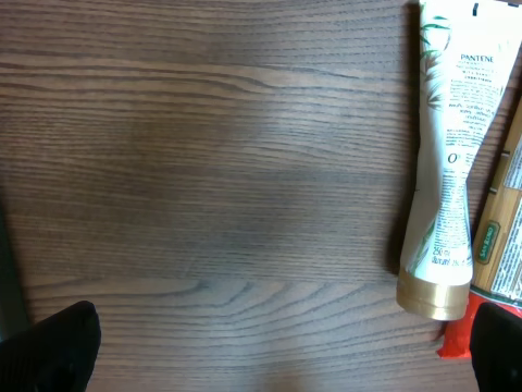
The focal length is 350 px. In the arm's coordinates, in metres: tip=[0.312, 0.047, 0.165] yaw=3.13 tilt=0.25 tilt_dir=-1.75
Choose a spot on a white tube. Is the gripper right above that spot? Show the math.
White tube: pixel (472, 31)
Going straight down, the gripper lands at: (269, 192)
Gap right in the image ~ 0.129 m
Gap up in the image ~ 0.110 m
Image right, in the arm's axes = (cos(yaw), sin(yaw)) = (cos(3.13), sin(3.13)) = (-1.000, 0.012)
Image up, in the arm's axes = (-sin(yaw), cos(yaw)) = (-0.012, -1.000)
Move = gap right * image right + gap up * image up = 0.129 * (-1.000, 0.012) + 0.110 * (-0.012, -1.000) = (-0.130, -0.108) m
New position = tip + move = (0.312, 0.047) + (-0.130, -0.108) = (0.182, -0.061) m
Distance to move = sqrt((-0.130)**2 + (-0.108)**2) = 0.169 m
Lined up (within 0.02 m)? 0.169 >= 0.02, so no
